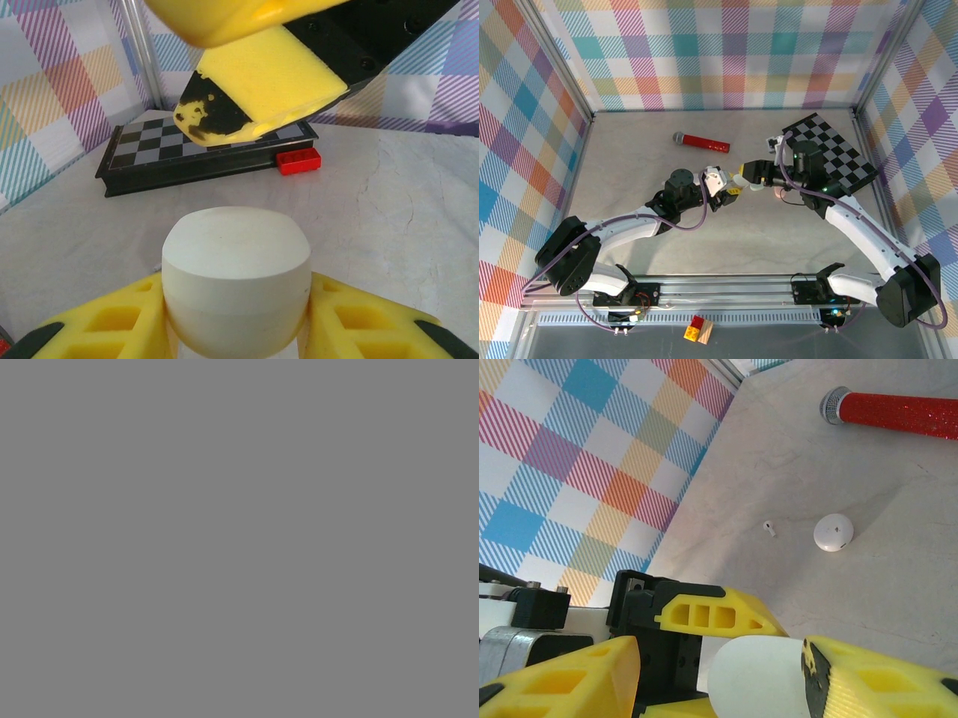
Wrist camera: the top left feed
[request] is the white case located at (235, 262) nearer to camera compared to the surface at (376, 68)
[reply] yes
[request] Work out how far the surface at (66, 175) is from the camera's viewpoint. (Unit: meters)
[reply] 0.548 meters
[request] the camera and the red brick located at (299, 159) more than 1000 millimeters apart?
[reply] no
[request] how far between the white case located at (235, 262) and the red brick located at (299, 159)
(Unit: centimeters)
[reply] 40.9 centimeters
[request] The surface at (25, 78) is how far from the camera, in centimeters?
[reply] 50.4 centimeters
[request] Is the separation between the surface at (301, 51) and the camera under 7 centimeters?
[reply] no
